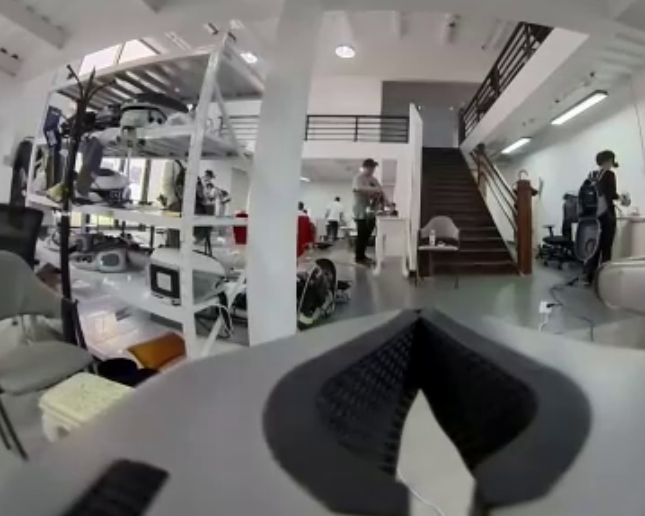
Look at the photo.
What's the distance to point (426, 229) from the camera position in cm? Round it. -> 283
What's the distance to point (541, 324) from the camera position in cm? Round it. -> 148
What's the distance to point (396, 85) from the camera position in cm? Round it. -> 566
What's the distance to point (484, 295) from the camera position in cm? Round it. -> 223
